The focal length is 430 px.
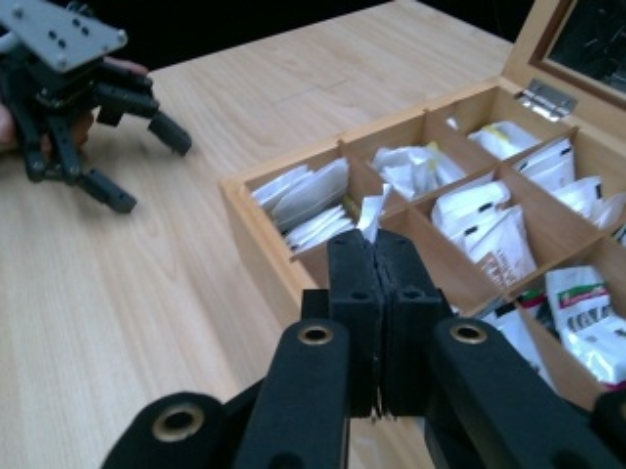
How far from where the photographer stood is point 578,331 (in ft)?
0.603

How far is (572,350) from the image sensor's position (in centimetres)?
17.3

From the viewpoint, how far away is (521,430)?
0.160ft

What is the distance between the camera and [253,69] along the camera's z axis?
0.506m

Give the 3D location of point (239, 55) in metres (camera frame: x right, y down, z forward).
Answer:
(-0.091, -0.223, 0.531)

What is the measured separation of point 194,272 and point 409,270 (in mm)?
240

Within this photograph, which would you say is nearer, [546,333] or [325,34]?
[546,333]

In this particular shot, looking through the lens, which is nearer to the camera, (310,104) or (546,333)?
(546,333)

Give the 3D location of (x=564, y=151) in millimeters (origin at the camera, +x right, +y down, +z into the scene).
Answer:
(161, -53, 264)

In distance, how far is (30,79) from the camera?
0.311 metres

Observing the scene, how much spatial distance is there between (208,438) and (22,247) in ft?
1.148

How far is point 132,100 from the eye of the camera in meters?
0.364

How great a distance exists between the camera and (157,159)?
0.397 meters

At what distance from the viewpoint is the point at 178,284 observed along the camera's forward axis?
0.979 feet

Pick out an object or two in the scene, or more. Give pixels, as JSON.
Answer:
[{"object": "sachet", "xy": [368, 215]}]

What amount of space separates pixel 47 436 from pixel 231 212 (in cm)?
15.7

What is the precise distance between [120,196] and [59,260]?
0.210 feet

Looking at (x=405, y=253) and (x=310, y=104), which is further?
(x=310, y=104)
